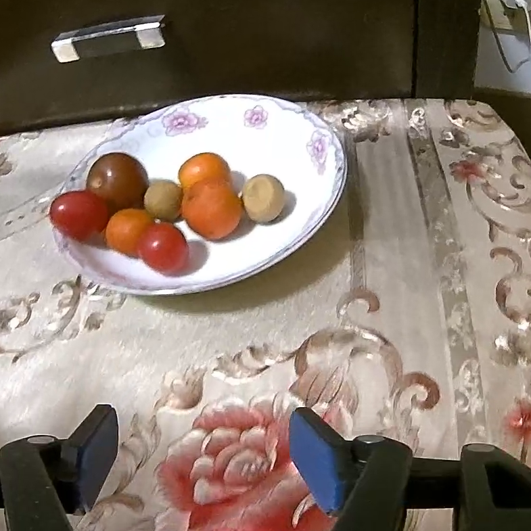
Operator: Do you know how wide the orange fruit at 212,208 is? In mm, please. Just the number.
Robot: 32
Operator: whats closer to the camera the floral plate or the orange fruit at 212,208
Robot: orange fruit
